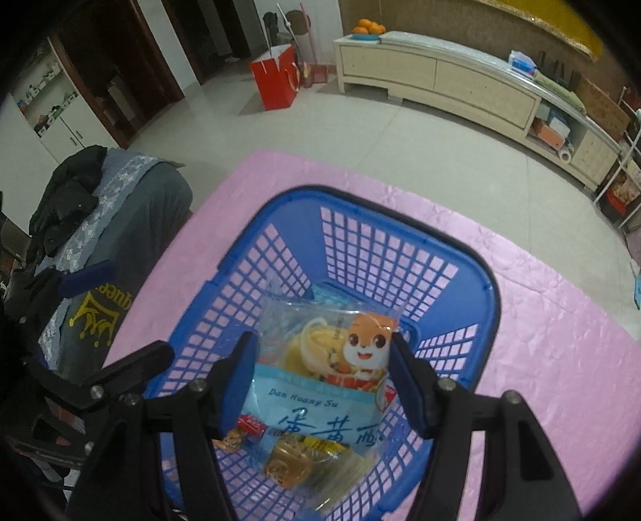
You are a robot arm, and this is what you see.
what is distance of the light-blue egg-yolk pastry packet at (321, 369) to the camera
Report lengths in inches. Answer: 3.9 inches from the camera.
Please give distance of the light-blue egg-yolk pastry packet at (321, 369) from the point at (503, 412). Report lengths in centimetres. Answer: I get 7.5 centimetres.
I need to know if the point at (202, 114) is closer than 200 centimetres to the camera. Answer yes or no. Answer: yes
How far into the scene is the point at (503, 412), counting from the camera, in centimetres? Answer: 5.4 centimetres or so.
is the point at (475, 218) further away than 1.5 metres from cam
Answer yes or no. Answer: no
